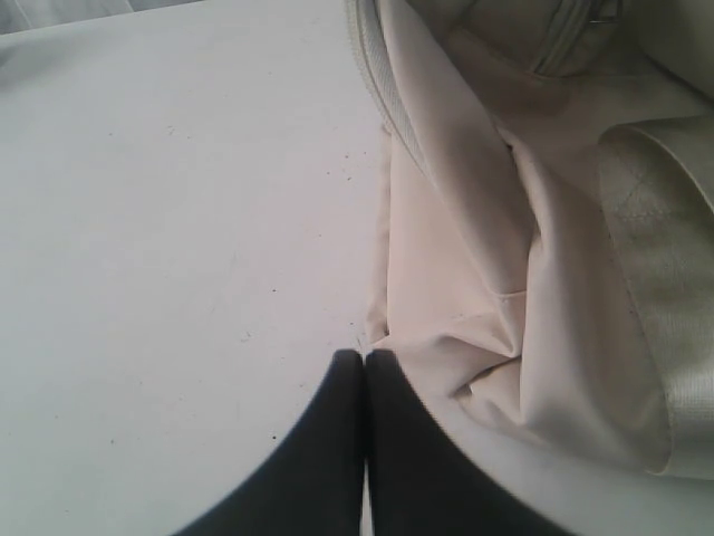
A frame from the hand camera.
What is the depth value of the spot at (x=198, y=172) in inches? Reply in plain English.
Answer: It's about 16.5 inches away.
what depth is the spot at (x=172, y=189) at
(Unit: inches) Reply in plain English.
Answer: 16.1 inches.
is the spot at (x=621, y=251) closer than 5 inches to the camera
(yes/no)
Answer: No
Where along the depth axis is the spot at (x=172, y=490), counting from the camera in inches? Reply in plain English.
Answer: It's about 9.5 inches away.
